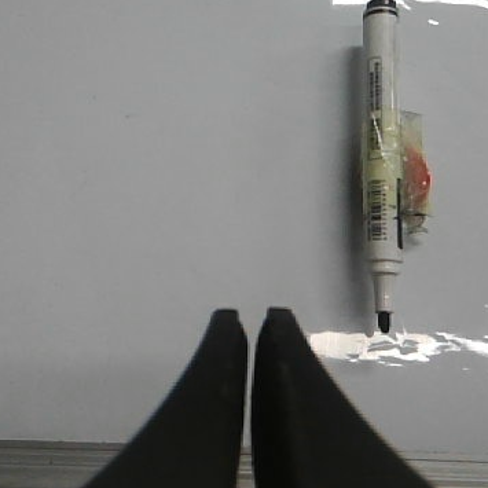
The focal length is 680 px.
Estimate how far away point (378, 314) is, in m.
0.267
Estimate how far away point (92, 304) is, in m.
0.276
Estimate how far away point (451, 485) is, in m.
0.248
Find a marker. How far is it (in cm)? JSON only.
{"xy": [381, 131], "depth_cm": 27.5}
